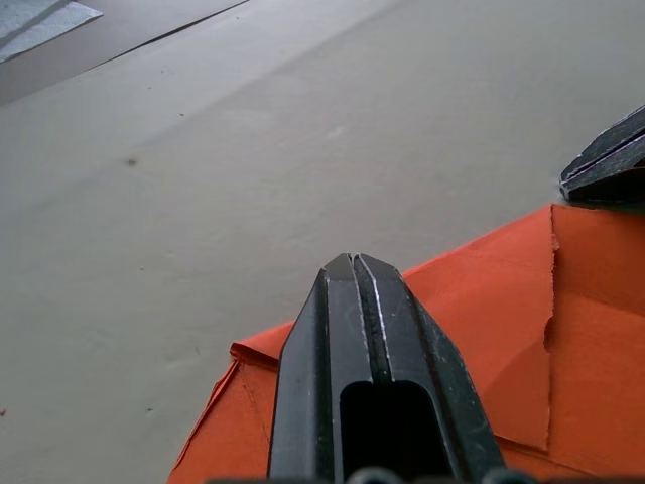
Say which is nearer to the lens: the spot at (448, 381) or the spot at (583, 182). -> The spot at (448, 381).
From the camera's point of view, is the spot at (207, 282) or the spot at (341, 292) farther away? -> The spot at (207, 282).
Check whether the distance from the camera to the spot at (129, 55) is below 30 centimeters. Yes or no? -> Yes.
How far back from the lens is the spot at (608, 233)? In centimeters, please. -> 11.5 centimeters.
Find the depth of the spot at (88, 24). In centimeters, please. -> 18.7 centimeters.
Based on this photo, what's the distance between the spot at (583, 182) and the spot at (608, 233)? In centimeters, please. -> 1.8 centimeters.
